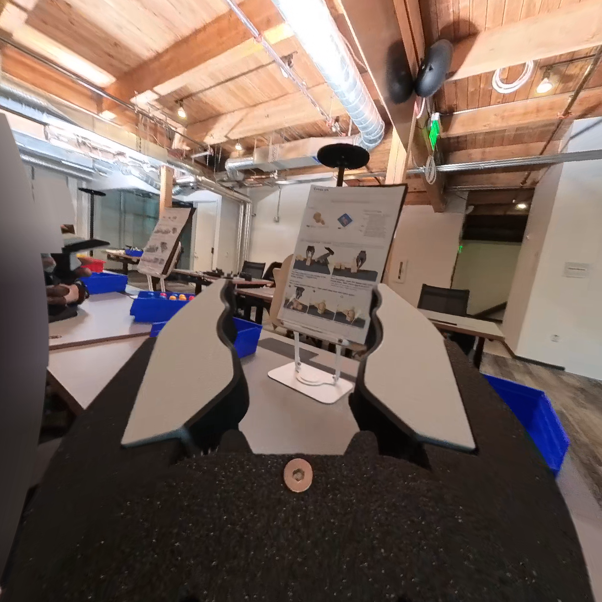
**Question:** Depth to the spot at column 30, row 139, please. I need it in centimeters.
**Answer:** 489 cm

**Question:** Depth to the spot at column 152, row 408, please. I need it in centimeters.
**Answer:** 7 cm

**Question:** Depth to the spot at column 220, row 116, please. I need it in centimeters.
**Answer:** 445 cm

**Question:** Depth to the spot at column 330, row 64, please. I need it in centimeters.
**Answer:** 205 cm

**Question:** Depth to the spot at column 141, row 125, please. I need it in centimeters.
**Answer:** 456 cm

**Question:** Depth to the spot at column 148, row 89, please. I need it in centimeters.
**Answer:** 337 cm

